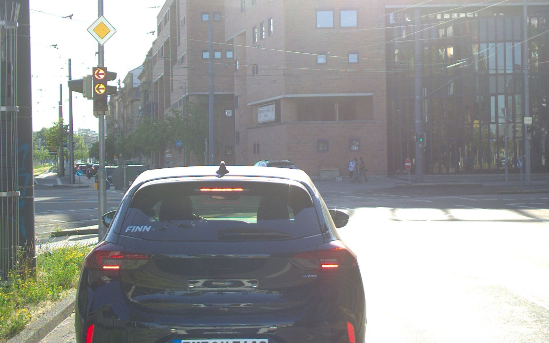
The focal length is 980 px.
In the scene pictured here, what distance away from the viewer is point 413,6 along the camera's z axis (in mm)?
74306

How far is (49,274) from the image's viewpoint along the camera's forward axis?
11272 mm

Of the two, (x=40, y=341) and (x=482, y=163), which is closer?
(x=40, y=341)

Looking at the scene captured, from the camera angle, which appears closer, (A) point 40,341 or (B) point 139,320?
(B) point 139,320

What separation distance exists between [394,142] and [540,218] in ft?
162

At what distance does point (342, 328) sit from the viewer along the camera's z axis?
534cm

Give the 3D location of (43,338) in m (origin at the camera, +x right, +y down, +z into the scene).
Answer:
(-1.85, 1.36, 7.88)

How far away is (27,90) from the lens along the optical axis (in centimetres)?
1084

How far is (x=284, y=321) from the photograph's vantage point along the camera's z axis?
5.39 meters

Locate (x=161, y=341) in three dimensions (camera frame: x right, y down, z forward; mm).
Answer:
(-611, 941, 5363)

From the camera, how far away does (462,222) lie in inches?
921

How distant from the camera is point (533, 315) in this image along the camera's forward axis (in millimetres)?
9500

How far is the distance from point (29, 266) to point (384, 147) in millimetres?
64747

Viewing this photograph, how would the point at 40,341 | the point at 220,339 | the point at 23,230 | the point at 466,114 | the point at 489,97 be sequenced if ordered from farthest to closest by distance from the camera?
the point at 466,114, the point at 489,97, the point at 23,230, the point at 40,341, the point at 220,339

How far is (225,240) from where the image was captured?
542 centimetres

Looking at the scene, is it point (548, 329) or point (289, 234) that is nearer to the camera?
point (289, 234)

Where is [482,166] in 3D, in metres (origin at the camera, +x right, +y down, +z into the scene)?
(15.42, -0.10, 72.02)

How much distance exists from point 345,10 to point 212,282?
7057 cm

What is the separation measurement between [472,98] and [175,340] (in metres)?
68.9

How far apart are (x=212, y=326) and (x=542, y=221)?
20081 mm

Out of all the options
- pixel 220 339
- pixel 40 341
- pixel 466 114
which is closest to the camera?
pixel 220 339

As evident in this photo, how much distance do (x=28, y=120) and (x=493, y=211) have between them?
63.7 ft

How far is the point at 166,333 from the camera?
5.32m
